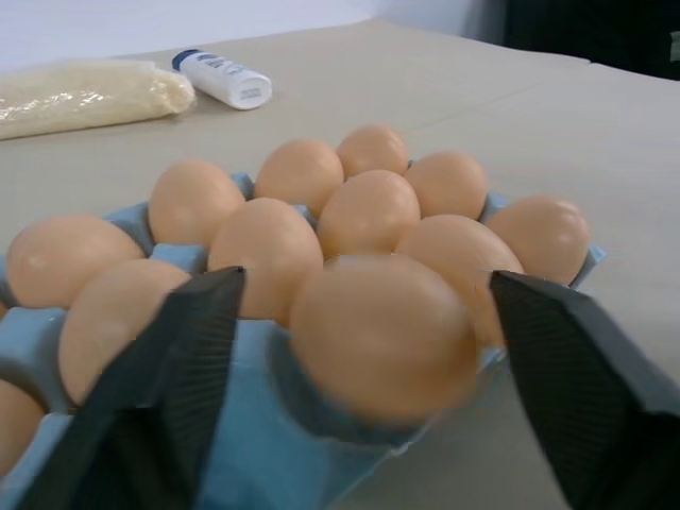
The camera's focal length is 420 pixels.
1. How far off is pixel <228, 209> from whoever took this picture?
7 inches
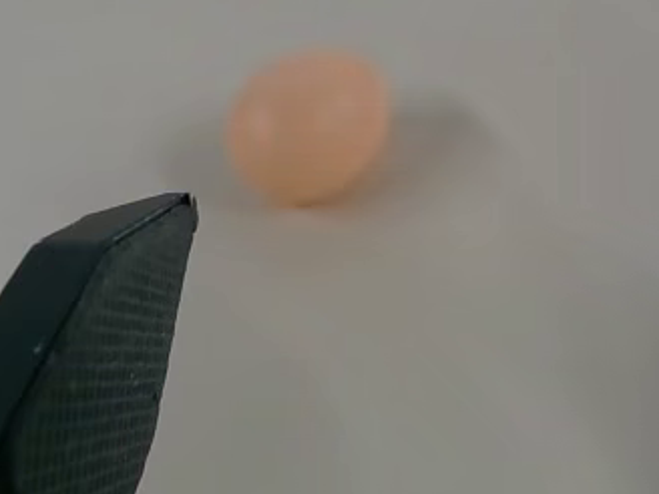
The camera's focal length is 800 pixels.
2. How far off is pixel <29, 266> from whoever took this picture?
3 inches
